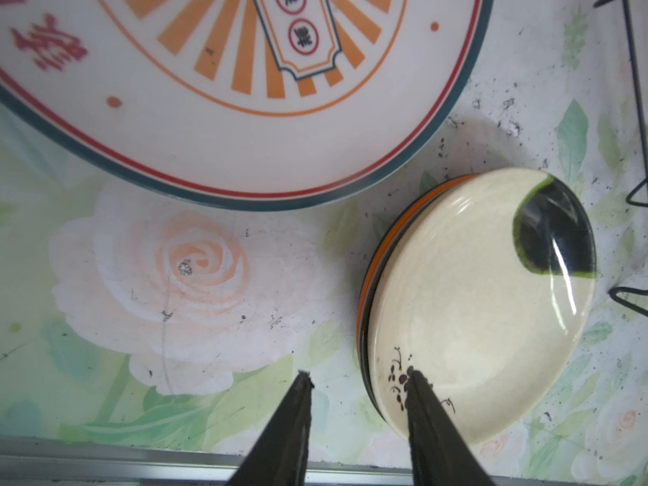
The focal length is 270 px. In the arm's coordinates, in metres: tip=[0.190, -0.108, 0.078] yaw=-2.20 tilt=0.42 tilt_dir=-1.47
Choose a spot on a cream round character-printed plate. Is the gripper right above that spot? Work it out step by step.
Cream round character-printed plate: pixel (255, 105)
Where the gripper would land: (320, 304)
Offset right in the image ≈ -0.027 m
Offset up in the image ≈ 0.093 m
Image right, in the arm's axes = (cos(yaw), sin(yaw)) = (cos(-2.20), sin(-2.20)) = (-0.589, -0.808)
Image up, in the arm's axes = (-sin(yaw), cos(yaw)) = (0.808, -0.589)
Move = offset right × image right + offset up × image up = -0.027 × (-0.589, -0.808) + 0.093 × (0.808, -0.589) = (0.091, -0.033) m
Target = tip + move = (0.190, -0.108) + (0.091, -0.033) = (0.281, -0.141) m
Length of the move = √(0.091² + (-0.033)²) = 0.097 m
Lined up (within 0.02 m)? 0.097 ≥ 0.02, so no
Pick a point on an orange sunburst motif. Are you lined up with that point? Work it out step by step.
Orange sunburst motif: pixel (207, 41)
Where the gripper would land: (320, 304)
Offset right in the image ≈ -0.041 m
Offset up in the image ≈ 0.111 m
Image right, in the arm's axes = (cos(yaw), sin(yaw)) = (cos(-2.20), sin(-2.20)) = (-0.589, -0.808)
Image up, in the arm's axes = (-sin(yaw), cos(yaw)) = (0.808, -0.589)
Move = offset right × image right + offset up × image up = -0.041 × (-0.589, -0.808) + 0.111 × (0.808, -0.589) = (0.114, -0.032) m
Target = tip + move = (0.190, -0.108) + (0.114, -0.032) = (0.304, -0.140) m
Length of the move = √(0.114² + (-0.032)²) = 0.118 m
Lined up (within 0.02 m)? 0.118 ≥ 0.02, so no
